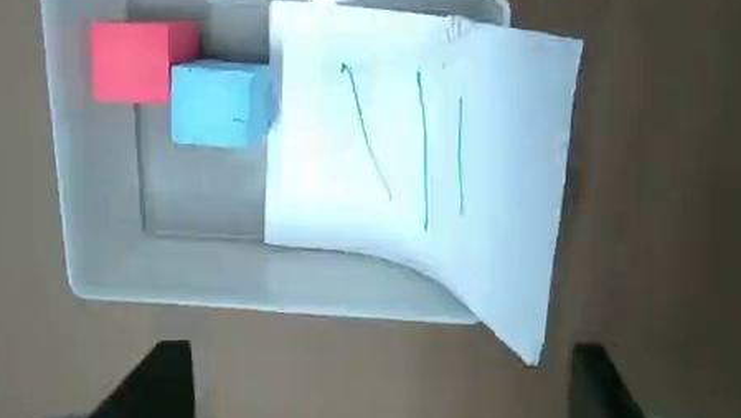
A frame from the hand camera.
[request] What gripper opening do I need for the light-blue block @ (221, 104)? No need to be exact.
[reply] around 0.08 m
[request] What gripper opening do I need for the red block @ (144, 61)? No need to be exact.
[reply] around 0.07 m
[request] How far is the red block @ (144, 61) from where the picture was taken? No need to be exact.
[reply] around 0.48 m
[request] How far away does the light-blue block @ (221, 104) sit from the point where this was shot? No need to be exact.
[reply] around 0.49 m
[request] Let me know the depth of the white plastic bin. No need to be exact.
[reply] around 0.50 m
